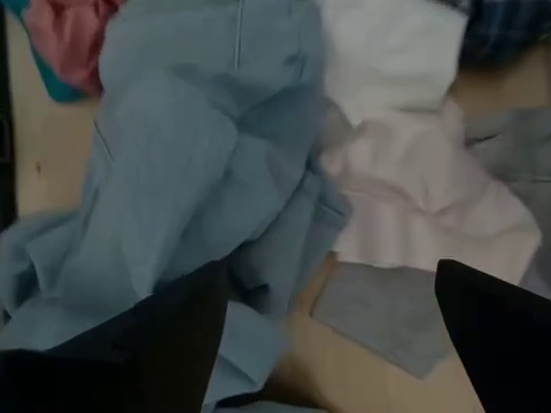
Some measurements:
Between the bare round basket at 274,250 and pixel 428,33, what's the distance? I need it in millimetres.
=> Not in this picture
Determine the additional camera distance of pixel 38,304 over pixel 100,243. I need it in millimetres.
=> 42 mm
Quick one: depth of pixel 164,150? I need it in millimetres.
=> 241 mm
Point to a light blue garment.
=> 180,150
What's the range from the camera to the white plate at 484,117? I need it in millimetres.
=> No white plate in view
